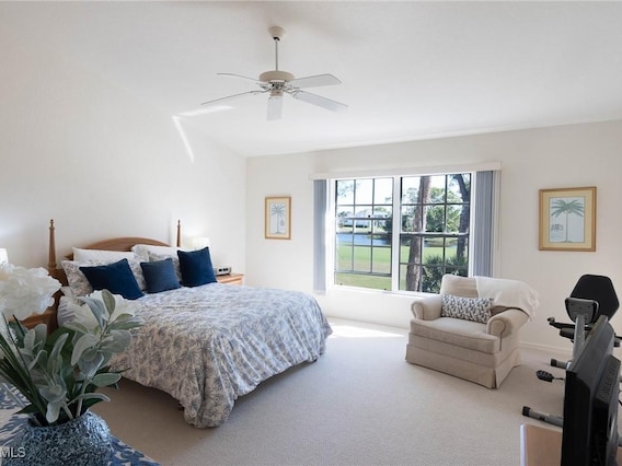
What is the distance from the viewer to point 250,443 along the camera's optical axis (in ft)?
7.56

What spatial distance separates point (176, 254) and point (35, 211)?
1461mm

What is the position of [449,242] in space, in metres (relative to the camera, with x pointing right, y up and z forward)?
(1.78, -0.12, 4.71)

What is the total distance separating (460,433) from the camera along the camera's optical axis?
246 centimetres

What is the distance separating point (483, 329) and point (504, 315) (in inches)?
9.4

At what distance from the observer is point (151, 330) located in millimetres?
2677

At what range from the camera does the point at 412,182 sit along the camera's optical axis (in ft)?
16.2

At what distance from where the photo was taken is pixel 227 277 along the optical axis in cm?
515

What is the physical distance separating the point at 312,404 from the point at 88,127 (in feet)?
11.9

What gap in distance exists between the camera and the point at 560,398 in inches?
116

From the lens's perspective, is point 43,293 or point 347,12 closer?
point 43,293

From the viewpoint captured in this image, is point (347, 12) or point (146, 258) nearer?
point (347, 12)

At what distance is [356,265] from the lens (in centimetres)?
539

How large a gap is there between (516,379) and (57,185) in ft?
15.7

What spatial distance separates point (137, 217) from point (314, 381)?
2.91m

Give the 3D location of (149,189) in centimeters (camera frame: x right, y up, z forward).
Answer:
(-205, 55, 455)

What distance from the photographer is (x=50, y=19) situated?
10.0 feet

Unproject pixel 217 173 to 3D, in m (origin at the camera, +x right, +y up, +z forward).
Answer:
(-1.45, 0.92, 5.54)

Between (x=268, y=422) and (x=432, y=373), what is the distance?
1668 mm

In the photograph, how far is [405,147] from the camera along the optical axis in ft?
15.9

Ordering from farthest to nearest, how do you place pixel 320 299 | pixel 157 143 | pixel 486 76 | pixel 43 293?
pixel 320 299 → pixel 157 143 → pixel 486 76 → pixel 43 293

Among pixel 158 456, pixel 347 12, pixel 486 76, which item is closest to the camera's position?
pixel 158 456
